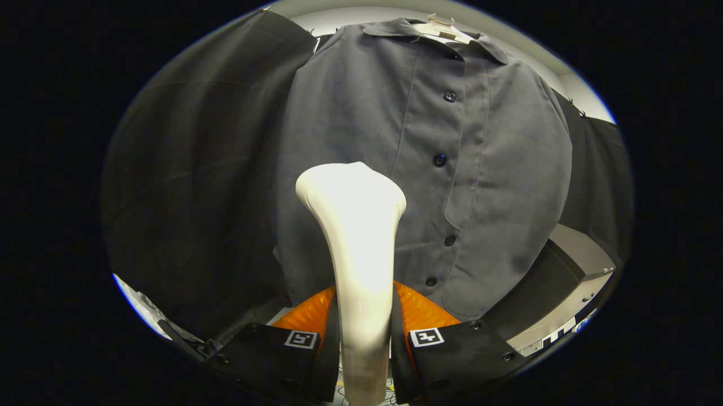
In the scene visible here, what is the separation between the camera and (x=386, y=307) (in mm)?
96

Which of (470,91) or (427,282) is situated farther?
(427,282)

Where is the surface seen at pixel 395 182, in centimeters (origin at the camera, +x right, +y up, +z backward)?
(3.6, 3.2, -22.0)

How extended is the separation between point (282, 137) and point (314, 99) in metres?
0.075

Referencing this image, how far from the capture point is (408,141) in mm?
204

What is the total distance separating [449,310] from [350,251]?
249 millimetres

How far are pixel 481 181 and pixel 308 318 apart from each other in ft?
0.802

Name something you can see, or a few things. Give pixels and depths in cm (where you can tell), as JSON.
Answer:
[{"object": "steamer", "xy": [361, 265], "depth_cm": 10.7}, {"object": "hanger", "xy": [443, 25]}, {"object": "grey shirt", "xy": [497, 186], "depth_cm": 19.5}]

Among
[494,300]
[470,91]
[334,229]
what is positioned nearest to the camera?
[334,229]

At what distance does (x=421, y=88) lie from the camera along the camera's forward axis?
17.7 cm

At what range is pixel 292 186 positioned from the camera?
22.4 centimetres

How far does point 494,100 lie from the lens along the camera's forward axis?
0.161 m

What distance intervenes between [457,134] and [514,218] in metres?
0.159

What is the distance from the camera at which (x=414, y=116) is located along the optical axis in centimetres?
19.3

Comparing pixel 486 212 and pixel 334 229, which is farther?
pixel 486 212

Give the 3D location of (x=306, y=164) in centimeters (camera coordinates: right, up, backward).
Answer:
(-7.7, 6.0, -22.0)

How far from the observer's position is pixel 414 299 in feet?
0.347

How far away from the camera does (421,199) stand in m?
0.222
